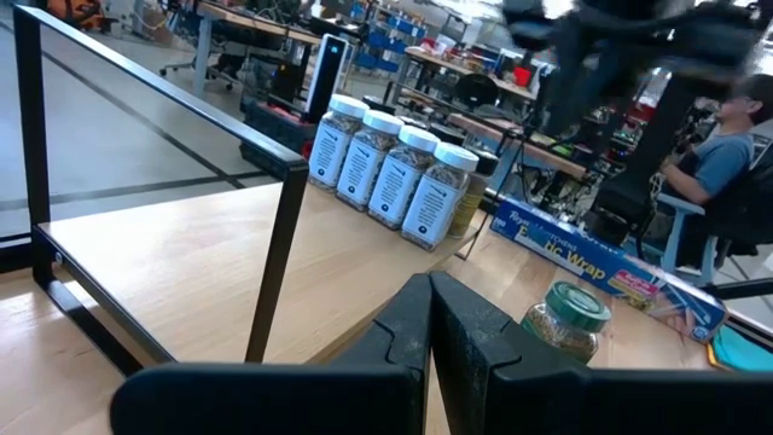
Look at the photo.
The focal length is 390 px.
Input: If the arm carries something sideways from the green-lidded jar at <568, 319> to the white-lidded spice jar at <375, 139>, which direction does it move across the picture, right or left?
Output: left
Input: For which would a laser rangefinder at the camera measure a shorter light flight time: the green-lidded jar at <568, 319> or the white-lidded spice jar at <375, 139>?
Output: the green-lidded jar
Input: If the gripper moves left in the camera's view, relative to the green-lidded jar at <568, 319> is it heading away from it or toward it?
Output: away from it
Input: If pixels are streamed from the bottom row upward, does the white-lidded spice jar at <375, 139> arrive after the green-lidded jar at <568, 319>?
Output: yes
